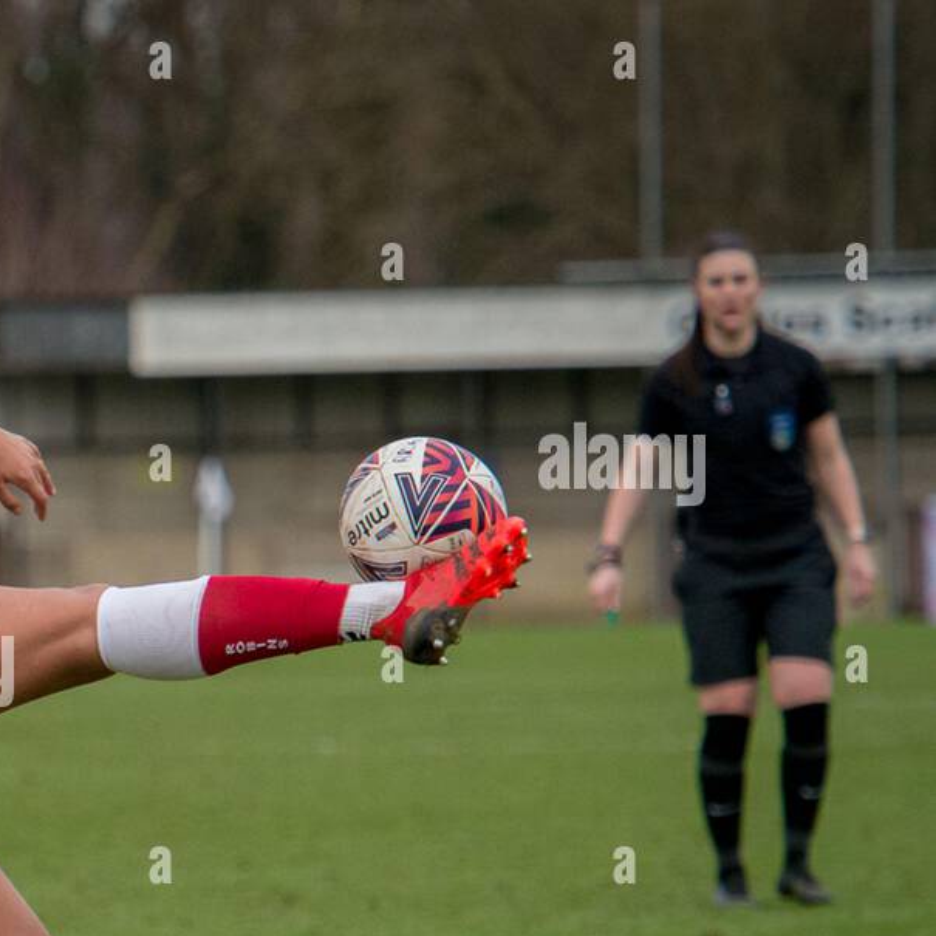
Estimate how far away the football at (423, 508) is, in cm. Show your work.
Endpoints: (342, 548), (498, 477)
True span ~ 30.0 cm
Span in pixels = sqrt((498 - 342)**2 + (548 - 477)**2) = 171 px
Focal length ~ 5440 px
Distance from the camera = focal length * true span / span in pixels = 5440 * 30.0 / 171 = 954.4 cm
